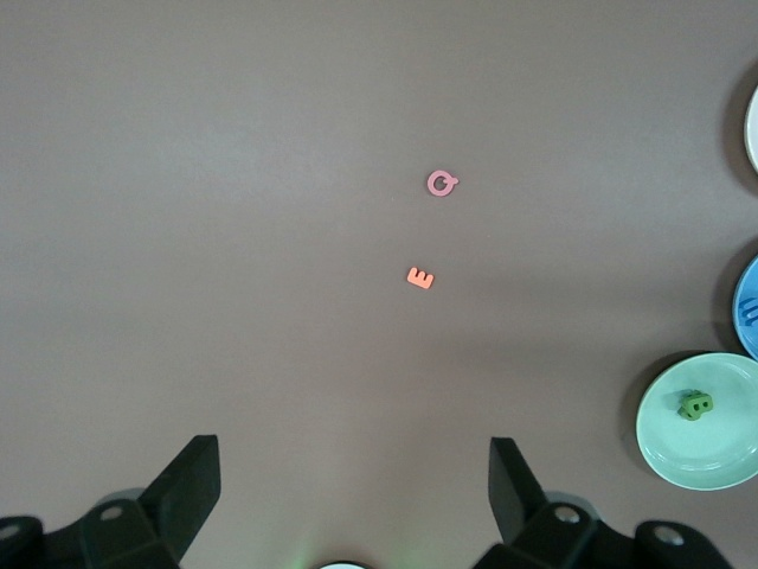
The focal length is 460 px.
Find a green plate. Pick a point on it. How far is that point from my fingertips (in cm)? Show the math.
Where the fingertips would meet: pixel (354, 463), depth ≈ 16.4 cm
Green plate: pixel (708, 453), depth ≈ 64.5 cm
Ahead = object depth - fingertip depth = 64.5 - 16.4 = 48.1 cm
Right of the fingertips ≈ 47.3 cm
Down from the fingertips ≈ 17.0 cm
Distance = √(ahead² + right² + down²) = √(48.1² + 47.3² + 17.0²) = 69.6 cm
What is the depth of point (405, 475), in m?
0.67
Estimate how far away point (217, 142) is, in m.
0.60
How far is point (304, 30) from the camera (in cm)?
57.7
